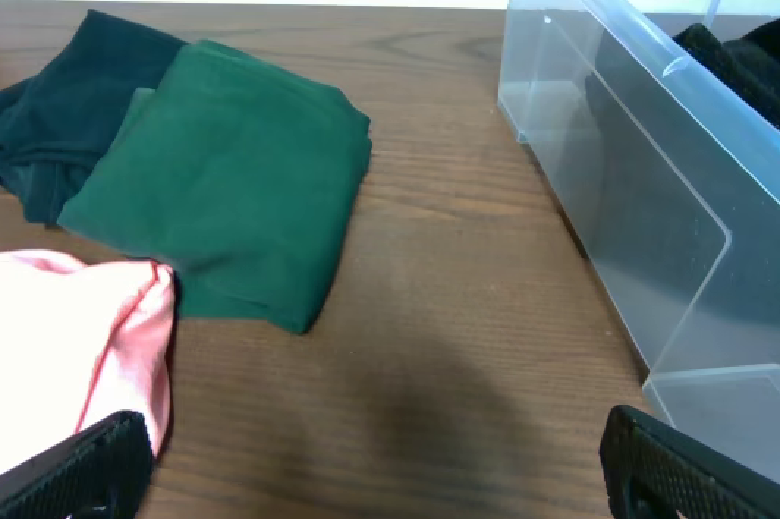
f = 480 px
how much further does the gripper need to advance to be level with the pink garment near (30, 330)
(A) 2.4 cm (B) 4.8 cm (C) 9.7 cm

C

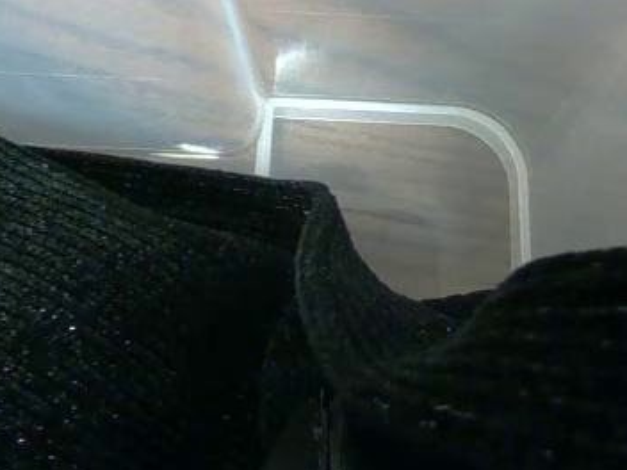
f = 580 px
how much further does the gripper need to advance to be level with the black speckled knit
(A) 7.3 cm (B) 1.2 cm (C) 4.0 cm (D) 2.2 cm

C

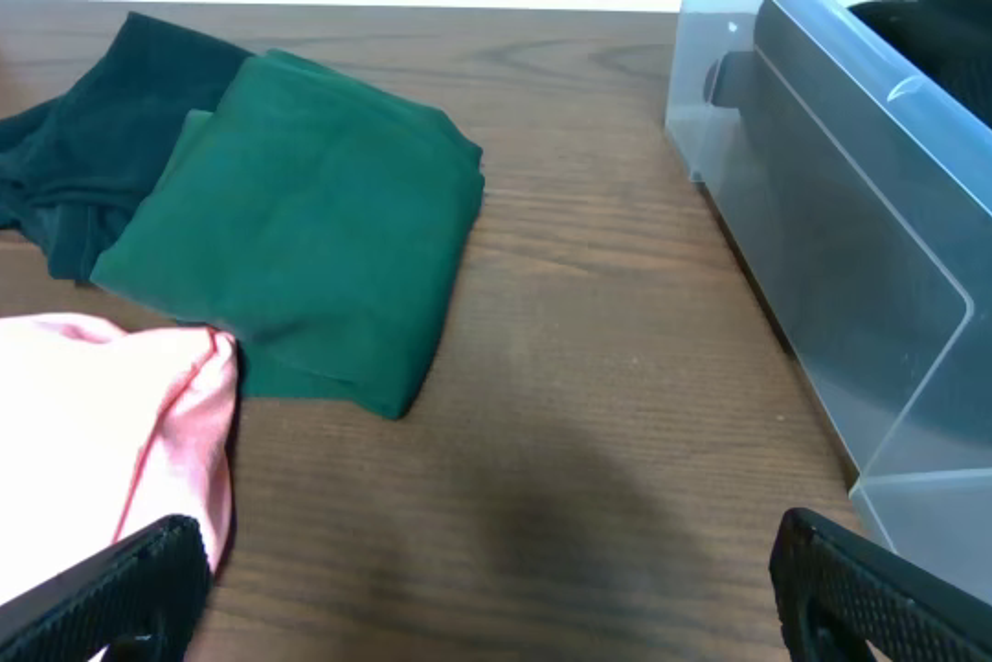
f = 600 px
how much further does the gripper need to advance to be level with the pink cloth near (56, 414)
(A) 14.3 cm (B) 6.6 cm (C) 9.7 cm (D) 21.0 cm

C

